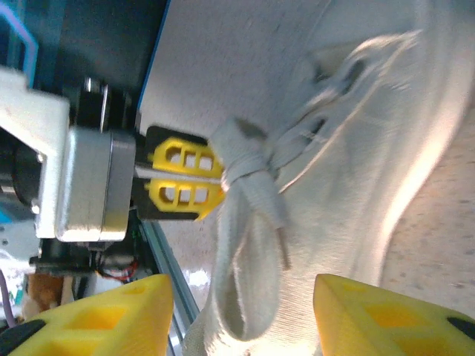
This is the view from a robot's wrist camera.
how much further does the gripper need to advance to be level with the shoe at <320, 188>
~51mm
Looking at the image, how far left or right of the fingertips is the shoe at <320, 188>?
36mm to the right
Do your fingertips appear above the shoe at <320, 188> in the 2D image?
no
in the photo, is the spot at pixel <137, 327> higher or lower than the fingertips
lower
